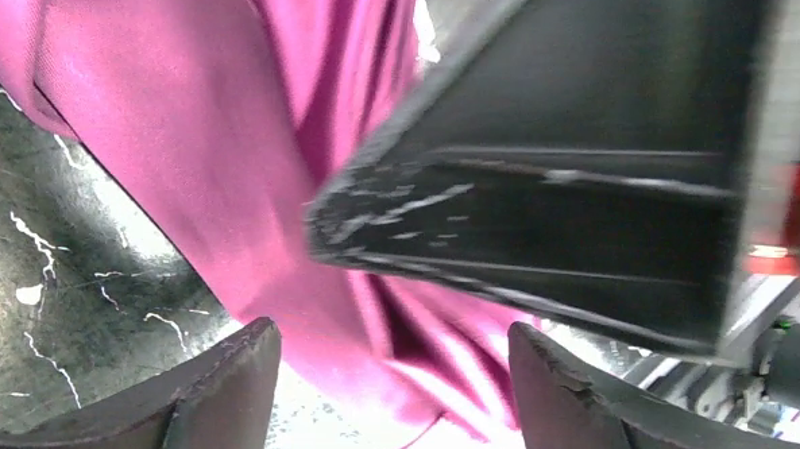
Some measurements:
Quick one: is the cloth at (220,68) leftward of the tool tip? yep
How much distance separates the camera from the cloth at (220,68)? 16.2 cm
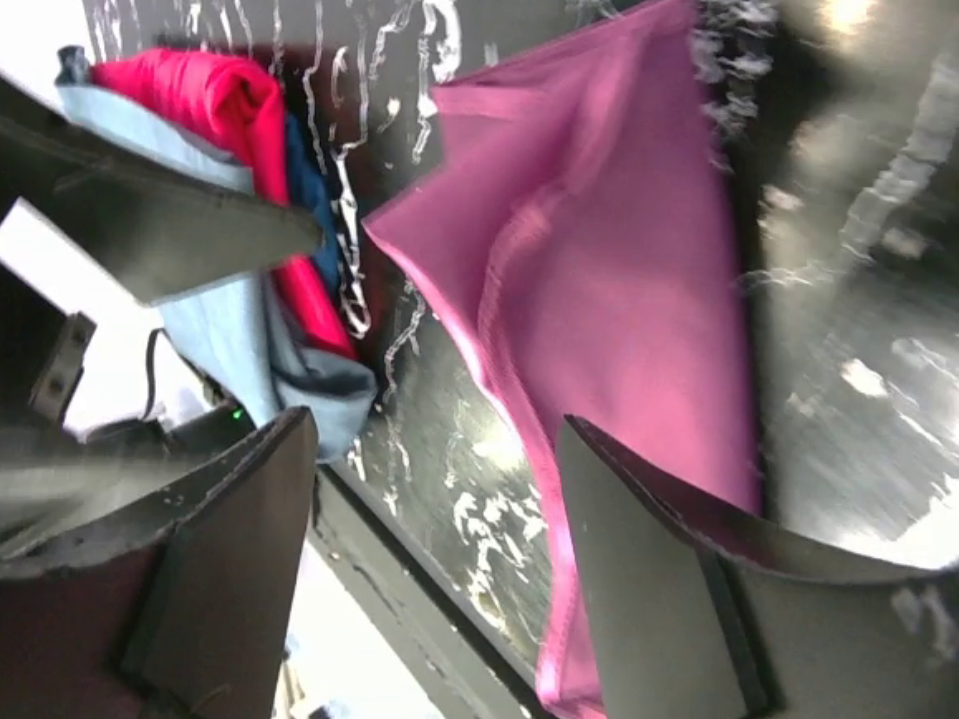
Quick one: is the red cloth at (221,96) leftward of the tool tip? yep
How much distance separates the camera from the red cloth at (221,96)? 29.6 cm
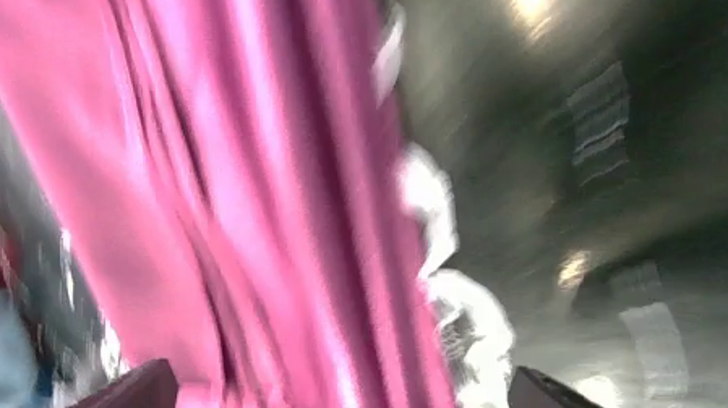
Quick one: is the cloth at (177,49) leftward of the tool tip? yep
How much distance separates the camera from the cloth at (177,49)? 18.1 cm
